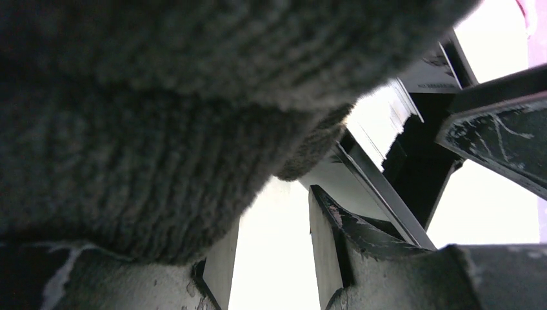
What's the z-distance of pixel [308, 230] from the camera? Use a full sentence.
The depth at pixel [308, 230] is 20.1 centimetres.
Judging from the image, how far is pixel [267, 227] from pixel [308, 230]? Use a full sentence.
Measured point to point, pixel [267, 227] and pixel [308, 230] are 3.4 centimetres apart.
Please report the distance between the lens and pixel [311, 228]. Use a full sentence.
The distance between the camera and pixel [311, 228] comes out to 13.1 centimetres.
